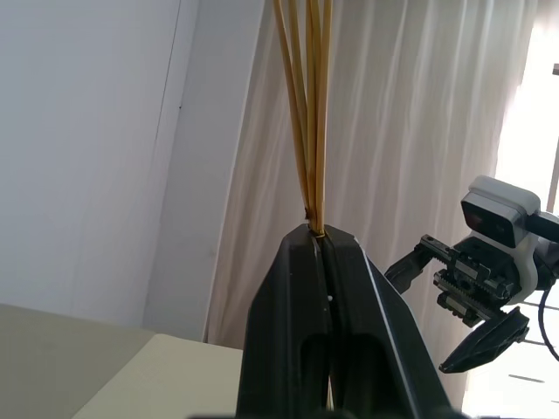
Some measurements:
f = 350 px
The image puts the spot at x=79, y=133 at a depth of 0.85m.
Seen from the camera, the spot at x=555, y=236 lies further off than the spot at x=300, y=116 by about 0.14m.
The spot at x=524, y=275 is at a depth of 0.25m.
